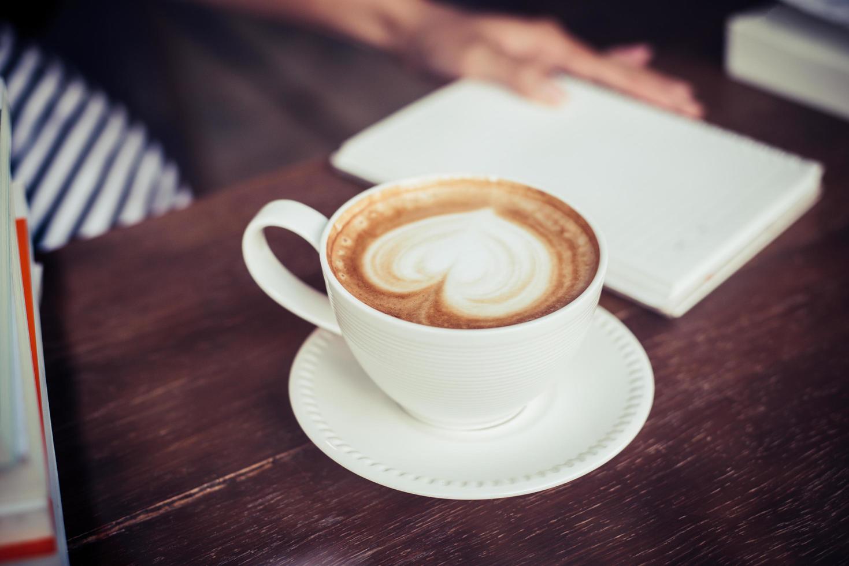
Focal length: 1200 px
The white coffee cup has a width of 8.0 centimeters.
The longest side of the white saucer is approximately 12.3 centimeters.
Looking through the camera, the white saucer is about 42.1 centimeters away.
